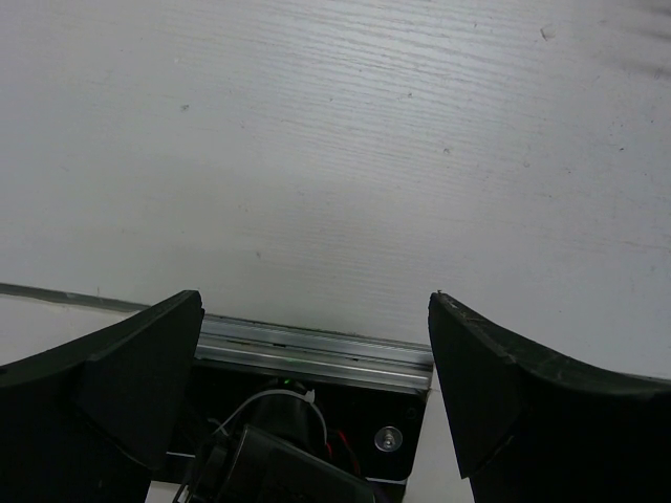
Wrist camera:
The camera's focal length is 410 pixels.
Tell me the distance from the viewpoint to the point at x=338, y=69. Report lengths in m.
0.255
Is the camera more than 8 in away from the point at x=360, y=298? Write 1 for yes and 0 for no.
1
